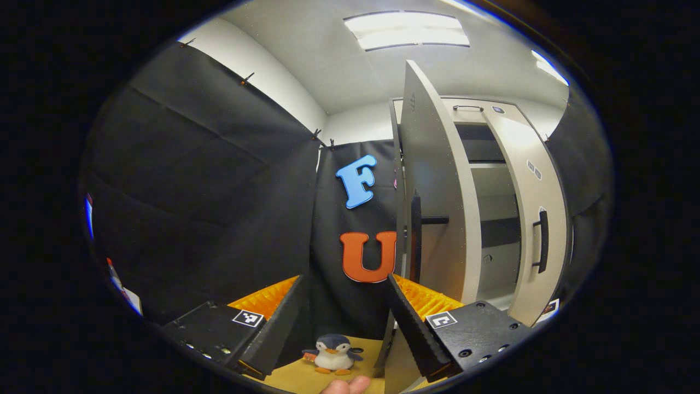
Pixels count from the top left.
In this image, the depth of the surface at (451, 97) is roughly seventeen inches.
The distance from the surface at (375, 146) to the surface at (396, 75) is forty-nine inches.
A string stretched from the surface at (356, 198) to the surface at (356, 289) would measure twenty inches.
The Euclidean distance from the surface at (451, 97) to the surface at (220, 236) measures thirty-seven inches.
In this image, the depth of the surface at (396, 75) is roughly fifty-three inches.
